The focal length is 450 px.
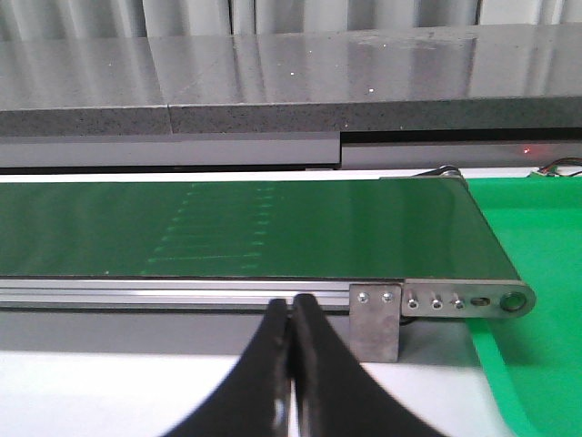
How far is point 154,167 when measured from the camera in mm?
630

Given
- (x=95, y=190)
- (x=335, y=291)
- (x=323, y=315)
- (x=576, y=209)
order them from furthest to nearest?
1. (x=576, y=209)
2. (x=95, y=190)
3. (x=335, y=291)
4. (x=323, y=315)

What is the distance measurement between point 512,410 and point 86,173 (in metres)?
0.59

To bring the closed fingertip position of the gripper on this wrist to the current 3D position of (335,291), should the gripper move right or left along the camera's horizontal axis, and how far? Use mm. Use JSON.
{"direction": "right", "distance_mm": 28}

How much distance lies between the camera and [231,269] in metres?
0.31

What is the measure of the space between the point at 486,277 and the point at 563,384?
0.291 ft

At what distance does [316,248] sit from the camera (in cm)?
32.3

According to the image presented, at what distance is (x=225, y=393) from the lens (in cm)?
7.2

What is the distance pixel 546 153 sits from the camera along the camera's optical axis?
58.2 centimetres

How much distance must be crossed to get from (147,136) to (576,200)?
51.9cm

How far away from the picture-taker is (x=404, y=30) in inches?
40.41

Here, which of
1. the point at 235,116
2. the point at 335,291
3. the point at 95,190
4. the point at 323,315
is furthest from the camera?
the point at 235,116

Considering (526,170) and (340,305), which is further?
(526,170)

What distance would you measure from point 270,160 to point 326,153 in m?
0.08

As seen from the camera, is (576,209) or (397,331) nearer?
(397,331)

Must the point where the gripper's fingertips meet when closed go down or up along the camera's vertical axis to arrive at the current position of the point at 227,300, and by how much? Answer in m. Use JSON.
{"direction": "down", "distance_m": 0.031}

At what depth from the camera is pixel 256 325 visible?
1.181 feet

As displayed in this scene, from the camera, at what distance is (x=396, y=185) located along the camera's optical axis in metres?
0.41

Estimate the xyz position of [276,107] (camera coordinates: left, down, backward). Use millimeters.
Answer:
(14, -125, -561)

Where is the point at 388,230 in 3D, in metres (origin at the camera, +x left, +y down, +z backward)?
(-0.076, 0.017, -0.340)

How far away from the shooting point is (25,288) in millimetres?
312

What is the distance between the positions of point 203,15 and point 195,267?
99.2 cm

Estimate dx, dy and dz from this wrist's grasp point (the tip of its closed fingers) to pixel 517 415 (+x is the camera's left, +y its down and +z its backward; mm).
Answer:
(-121, 80, -128)

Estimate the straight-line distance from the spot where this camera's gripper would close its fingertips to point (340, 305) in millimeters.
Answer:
191

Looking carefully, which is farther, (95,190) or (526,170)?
(526,170)

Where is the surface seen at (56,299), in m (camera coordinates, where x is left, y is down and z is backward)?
(0.161, 0.064, -0.315)

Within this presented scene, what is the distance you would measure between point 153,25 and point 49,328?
1.00 m
